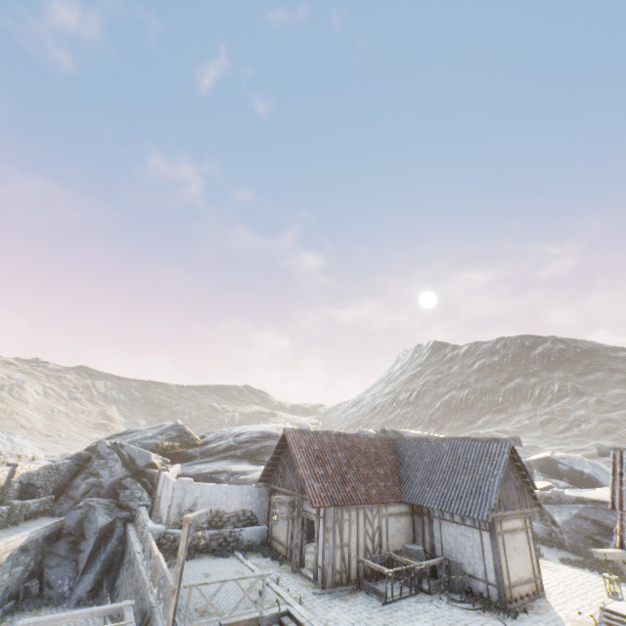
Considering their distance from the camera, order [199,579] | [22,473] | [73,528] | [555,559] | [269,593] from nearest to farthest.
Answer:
[269,593] → [199,579] → [555,559] → [73,528] → [22,473]

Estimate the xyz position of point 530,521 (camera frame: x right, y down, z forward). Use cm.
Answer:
(980, 941, 1410)

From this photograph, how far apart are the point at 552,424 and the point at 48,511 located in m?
82.1

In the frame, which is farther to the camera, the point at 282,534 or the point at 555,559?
the point at 555,559

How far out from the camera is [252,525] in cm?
1734

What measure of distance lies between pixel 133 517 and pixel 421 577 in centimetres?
1778

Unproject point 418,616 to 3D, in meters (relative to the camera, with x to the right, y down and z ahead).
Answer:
(3.68, 10.64, 10.96)

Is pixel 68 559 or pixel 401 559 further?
pixel 68 559

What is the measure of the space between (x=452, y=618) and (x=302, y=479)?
695 centimetres

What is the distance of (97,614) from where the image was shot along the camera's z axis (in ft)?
34.8

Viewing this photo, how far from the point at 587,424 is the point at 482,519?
224 ft

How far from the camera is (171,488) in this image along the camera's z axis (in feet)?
58.1

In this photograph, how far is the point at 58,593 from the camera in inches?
668

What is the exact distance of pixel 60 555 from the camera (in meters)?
18.1

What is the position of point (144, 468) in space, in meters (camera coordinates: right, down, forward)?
(-12.78, 11.74, 23.70)

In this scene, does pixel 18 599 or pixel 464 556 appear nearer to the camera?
pixel 464 556

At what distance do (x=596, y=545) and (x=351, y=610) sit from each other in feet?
58.2

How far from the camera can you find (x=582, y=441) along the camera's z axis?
54.8m

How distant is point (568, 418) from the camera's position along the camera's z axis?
2574 inches

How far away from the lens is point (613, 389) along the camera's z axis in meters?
74.6

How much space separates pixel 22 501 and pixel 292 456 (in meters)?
18.2

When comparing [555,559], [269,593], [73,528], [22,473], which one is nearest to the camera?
[269,593]

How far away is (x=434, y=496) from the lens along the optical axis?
576 inches
